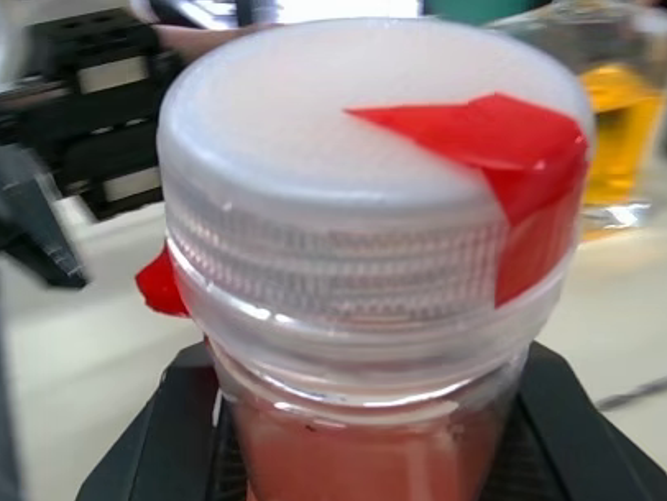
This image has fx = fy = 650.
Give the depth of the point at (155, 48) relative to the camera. about 202 mm
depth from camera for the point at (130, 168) about 195 mm
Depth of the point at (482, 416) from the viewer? about 65 mm
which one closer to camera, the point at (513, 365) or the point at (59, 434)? the point at (513, 365)
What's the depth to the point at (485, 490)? about 75 mm
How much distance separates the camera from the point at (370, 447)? about 63 mm
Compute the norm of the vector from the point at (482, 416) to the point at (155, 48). about 174 mm
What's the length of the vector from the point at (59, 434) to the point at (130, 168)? about 144 mm
